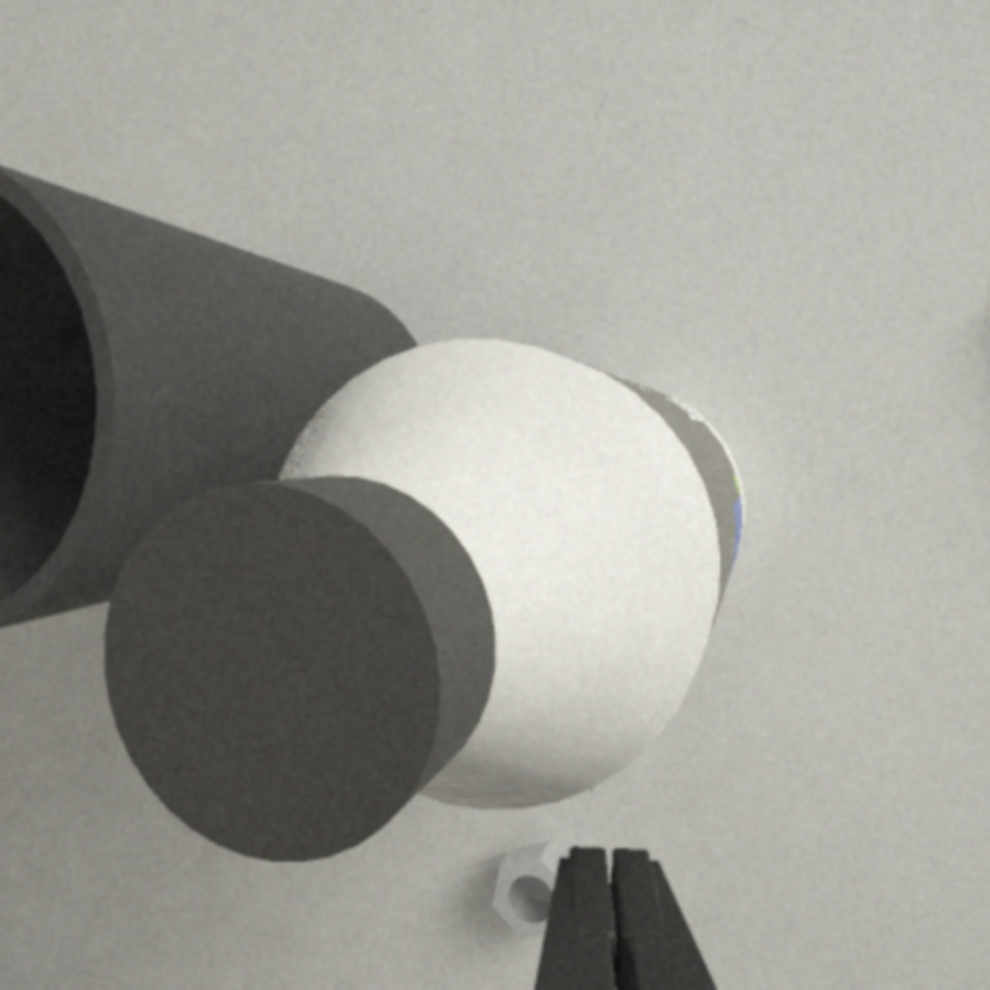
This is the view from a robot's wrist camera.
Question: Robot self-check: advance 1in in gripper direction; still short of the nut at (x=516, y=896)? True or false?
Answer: True

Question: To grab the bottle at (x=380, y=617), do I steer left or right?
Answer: Left

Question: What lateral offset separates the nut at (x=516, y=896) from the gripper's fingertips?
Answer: 2.0cm to the left

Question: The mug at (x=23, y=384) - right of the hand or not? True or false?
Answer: False

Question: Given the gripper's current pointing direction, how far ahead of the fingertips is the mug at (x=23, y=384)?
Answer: 3.8cm

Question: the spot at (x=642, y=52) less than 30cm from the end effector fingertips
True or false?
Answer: True

